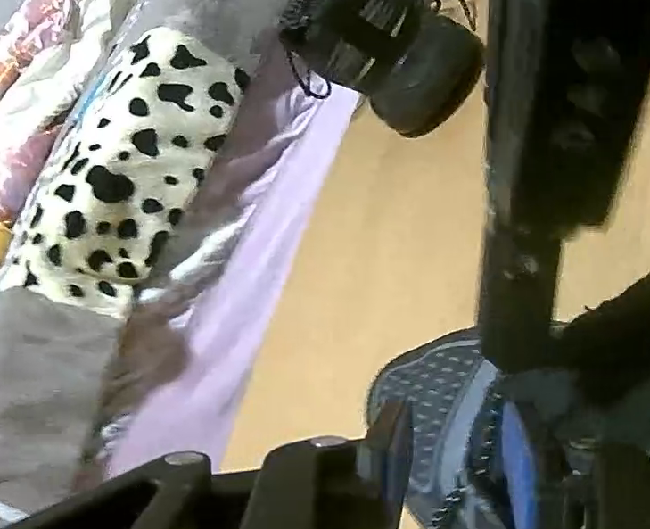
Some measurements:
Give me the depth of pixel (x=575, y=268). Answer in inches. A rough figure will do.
Estimated at 12 inches.
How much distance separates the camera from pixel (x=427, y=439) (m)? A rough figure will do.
It's roughly 0.24 metres from the lens.
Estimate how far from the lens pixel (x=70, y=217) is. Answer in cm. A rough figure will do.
56 centimetres.
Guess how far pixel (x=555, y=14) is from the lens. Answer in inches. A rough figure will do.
The camera is 3 inches from pixel (x=555, y=14).
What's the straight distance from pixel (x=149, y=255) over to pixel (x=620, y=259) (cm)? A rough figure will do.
Approximately 42 centimetres.
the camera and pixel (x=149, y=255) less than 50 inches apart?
yes
